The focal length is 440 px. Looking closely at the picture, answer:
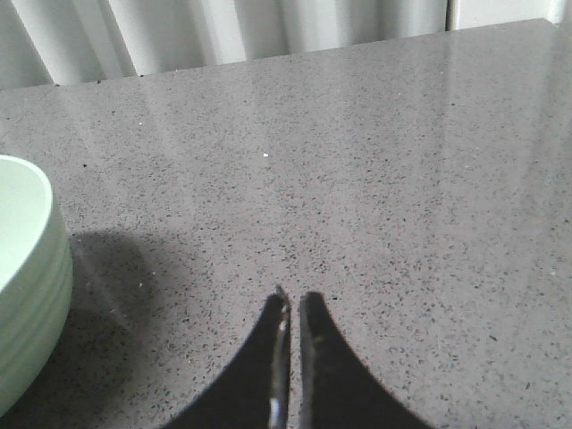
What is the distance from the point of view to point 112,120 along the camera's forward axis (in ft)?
1.716

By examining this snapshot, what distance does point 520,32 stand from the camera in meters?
0.536

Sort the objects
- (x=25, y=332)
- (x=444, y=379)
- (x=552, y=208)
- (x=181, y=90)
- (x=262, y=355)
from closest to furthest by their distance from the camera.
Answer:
1. (x=262, y=355)
2. (x=25, y=332)
3. (x=444, y=379)
4. (x=552, y=208)
5. (x=181, y=90)

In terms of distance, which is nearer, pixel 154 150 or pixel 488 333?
pixel 488 333

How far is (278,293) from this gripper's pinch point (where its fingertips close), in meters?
0.165

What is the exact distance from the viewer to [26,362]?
8.11 inches

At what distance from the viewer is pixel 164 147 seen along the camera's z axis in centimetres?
45.1

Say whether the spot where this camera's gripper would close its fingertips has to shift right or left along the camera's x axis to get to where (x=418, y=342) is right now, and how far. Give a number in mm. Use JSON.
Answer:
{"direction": "right", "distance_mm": 69}

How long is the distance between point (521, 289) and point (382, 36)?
442 millimetres

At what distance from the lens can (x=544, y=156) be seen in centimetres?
34.4

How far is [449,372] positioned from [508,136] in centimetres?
23.2

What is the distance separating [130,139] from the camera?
477 mm

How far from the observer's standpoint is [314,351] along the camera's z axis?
8.4cm

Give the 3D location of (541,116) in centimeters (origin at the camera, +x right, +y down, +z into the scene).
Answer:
(22.1, -7.8, 38.8)

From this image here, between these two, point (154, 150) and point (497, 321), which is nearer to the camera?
point (497, 321)

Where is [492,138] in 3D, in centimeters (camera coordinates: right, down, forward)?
(17.2, -5.6, 37.4)

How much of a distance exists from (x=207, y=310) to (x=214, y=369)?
42 mm

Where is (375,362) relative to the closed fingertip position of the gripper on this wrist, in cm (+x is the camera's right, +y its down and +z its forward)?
(4.5, 5.2, 11.6)

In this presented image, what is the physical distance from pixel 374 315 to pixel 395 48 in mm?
412

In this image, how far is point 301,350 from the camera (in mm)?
94

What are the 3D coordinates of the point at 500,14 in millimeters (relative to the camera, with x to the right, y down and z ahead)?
(268, -243, 562)

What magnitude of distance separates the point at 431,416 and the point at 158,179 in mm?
301

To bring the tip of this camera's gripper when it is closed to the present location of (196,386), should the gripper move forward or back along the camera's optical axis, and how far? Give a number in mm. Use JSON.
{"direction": "forward", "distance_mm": 121}

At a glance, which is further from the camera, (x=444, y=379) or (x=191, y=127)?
(x=191, y=127)

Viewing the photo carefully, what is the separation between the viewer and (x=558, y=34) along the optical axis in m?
0.515

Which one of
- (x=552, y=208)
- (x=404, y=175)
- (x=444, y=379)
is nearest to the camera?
(x=444, y=379)

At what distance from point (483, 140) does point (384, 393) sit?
0.348 metres
